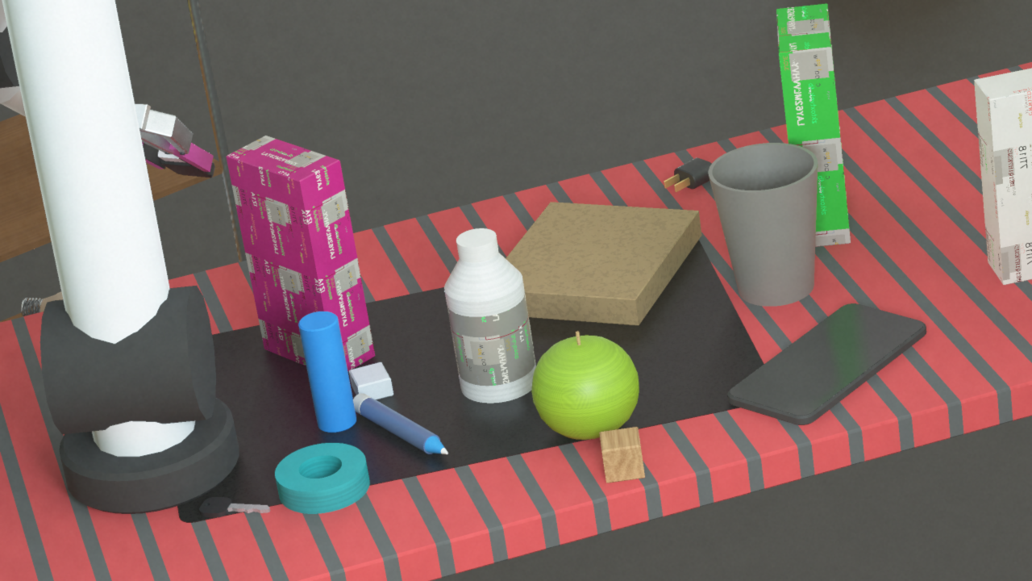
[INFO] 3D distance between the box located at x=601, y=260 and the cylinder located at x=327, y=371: 0.28 m
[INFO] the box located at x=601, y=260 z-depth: 2.53 m
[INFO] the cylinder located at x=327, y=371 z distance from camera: 2.37 m
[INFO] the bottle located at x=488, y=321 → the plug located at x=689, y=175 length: 0.36 m
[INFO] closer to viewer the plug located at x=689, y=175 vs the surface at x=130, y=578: The surface at x=130, y=578
